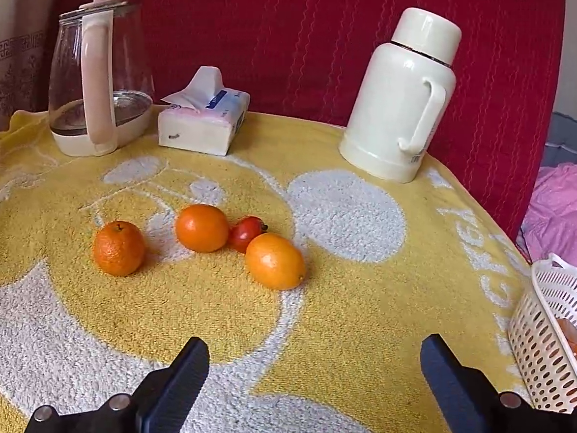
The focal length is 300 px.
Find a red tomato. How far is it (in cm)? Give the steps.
Position in the image: (247, 228)
Opposite edges: (231, 247), (259, 218)
Apparent size = sqrt((259 - 231)^2 + (247 - 218)^2) = 40 px
Physical size: about 3.1 cm
Distance = focal length * physical size / apparent size = 300 * 3.1 / 40 = 23.2 cm
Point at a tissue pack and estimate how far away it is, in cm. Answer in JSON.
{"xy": [204, 117], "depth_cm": 30.3}
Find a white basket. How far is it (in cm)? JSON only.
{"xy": [564, 292], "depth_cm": 25.3}
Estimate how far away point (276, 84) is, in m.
0.67
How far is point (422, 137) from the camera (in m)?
0.33
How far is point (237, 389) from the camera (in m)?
0.16
